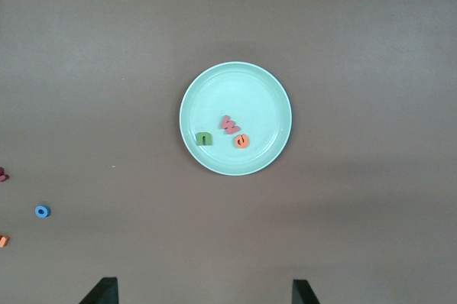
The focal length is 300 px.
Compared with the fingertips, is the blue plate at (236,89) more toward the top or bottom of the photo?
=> top
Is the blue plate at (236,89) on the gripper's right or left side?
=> right
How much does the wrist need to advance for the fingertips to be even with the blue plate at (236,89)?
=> 38.4 cm
